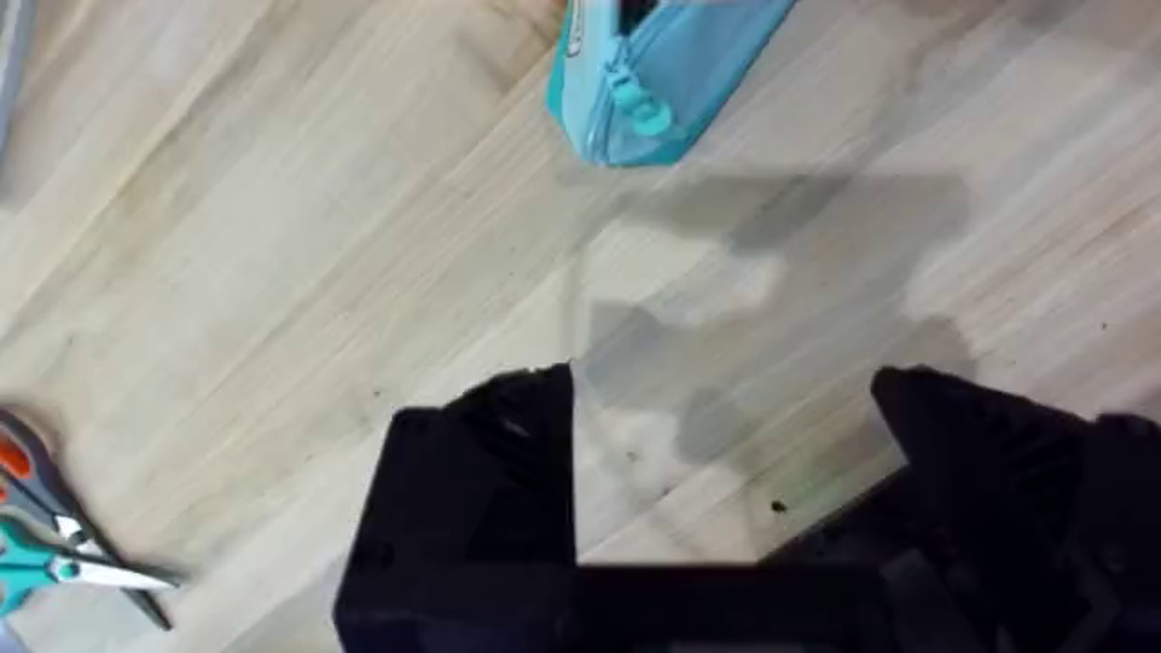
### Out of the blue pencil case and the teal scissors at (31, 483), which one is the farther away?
the teal scissors

